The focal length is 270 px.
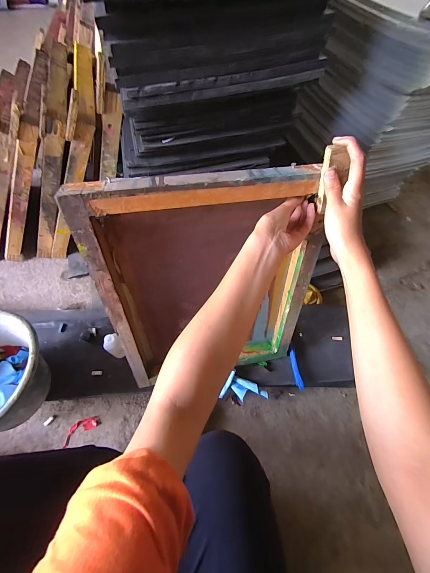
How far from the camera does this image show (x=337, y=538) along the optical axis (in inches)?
22.33

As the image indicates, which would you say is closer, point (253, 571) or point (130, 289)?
point (253, 571)

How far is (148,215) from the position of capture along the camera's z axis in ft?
1.212

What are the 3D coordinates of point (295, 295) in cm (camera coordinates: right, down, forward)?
(15.2, 1.5, 50.2)

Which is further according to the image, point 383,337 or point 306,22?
point 306,22

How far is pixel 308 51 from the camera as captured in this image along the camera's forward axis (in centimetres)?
36.4

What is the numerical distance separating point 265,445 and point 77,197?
0.631 meters

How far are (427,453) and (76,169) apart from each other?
767mm

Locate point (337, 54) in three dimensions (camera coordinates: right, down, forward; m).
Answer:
(0.334, -0.631, 0.695)

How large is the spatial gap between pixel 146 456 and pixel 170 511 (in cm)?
3.5

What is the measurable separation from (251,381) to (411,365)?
0.411m

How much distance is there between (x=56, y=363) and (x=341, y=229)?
2.303 ft

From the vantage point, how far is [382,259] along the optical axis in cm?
90.1

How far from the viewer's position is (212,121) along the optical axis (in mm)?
461

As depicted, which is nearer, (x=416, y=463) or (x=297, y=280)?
(x=416, y=463)

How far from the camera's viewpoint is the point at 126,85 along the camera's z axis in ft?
1.114

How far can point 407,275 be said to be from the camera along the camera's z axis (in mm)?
867

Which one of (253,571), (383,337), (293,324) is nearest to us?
(383,337)

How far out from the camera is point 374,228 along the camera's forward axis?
3.141ft

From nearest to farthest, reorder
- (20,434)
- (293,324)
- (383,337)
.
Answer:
(383,337) < (293,324) < (20,434)

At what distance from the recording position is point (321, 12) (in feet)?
1.103

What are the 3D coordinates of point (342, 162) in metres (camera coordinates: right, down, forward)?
(0.158, -0.153, 0.321)

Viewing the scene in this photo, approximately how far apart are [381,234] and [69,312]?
3.420 ft
